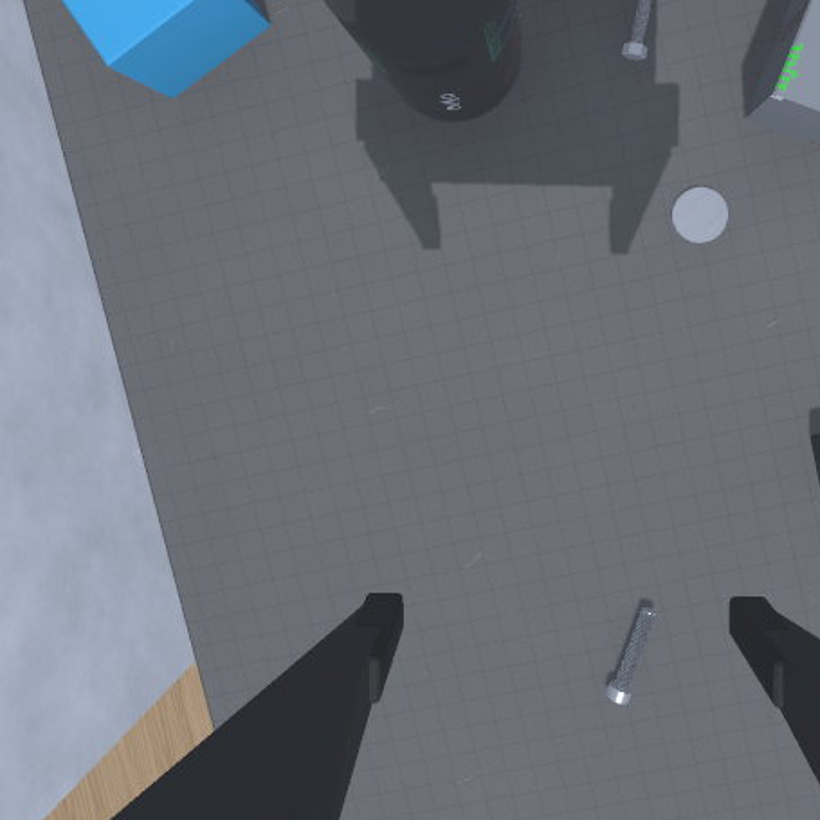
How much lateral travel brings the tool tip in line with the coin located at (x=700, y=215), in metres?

The sideways correction needed to align the end effector with the coin located at (x=700, y=215) is 0.06 metres to the right.

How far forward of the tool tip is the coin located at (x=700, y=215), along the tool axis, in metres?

Counting only the direction the gripper points, the coin located at (x=700, y=215) is ahead of the jaw tips by 0.17 metres.

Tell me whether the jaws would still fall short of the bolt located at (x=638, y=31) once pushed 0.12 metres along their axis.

Yes

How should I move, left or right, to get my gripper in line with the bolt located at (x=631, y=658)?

The lateral correction needed for the bolt located at (x=631, y=658) is to the right.

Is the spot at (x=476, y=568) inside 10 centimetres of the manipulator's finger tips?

No

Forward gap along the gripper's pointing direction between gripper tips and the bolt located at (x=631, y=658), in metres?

Looking down the gripper's axis, the fingertips are behind the bolt located at (x=631, y=658) by 0.16 metres.

